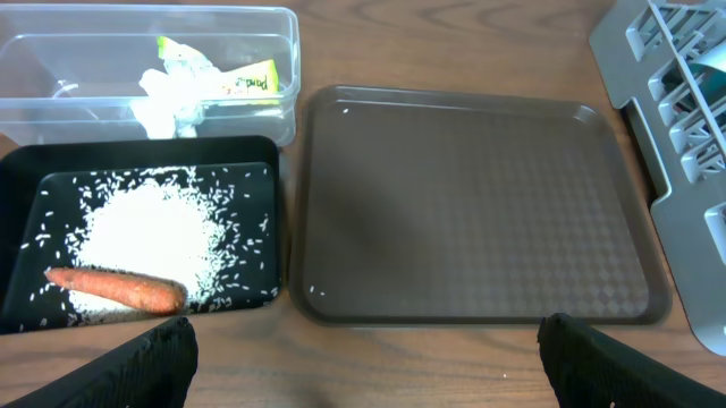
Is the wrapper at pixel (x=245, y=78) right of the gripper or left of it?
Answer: Confirmed: left.
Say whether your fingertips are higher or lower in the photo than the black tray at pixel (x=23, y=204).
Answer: In the photo, the fingertips appear lower than the black tray at pixel (x=23, y=204).
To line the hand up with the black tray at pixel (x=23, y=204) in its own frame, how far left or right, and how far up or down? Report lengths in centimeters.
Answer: You'd move 35 centimeters left and 9 centimeters down.
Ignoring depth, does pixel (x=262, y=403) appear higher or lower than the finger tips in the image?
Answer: Pixel (x=262, y=403) is lower in the image.
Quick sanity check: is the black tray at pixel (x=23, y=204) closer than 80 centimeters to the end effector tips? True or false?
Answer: true
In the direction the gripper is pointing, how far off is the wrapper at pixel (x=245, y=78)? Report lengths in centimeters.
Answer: 41 centimeters forward.
